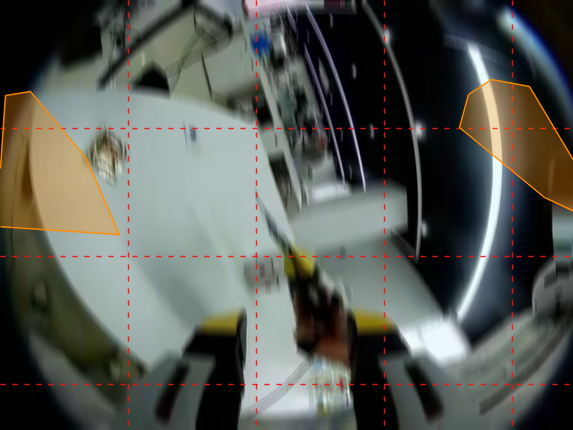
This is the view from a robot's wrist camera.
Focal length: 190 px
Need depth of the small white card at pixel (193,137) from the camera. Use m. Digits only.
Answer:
0.4
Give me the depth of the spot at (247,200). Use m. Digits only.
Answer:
0.6
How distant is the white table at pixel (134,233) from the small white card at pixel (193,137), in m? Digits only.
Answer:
0.3
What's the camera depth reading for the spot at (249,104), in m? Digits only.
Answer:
2.7
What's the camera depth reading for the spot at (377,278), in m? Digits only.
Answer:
3.0
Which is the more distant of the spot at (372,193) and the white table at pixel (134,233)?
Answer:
spot at (372,193)
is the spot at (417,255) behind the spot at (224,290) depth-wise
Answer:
yes
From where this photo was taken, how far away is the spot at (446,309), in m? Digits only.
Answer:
1.9
